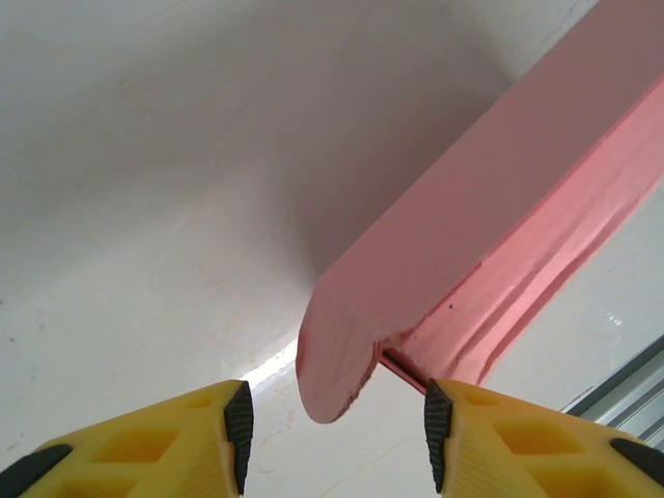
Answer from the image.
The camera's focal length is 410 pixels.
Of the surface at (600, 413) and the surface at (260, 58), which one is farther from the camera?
surface at (600, 413)

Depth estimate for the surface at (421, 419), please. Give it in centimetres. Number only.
23.4

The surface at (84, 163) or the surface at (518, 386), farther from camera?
surface at (518, 386)

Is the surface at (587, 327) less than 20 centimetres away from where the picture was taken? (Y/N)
N

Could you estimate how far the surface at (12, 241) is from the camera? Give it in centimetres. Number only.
16.0

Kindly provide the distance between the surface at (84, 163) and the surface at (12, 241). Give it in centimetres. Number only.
4.1

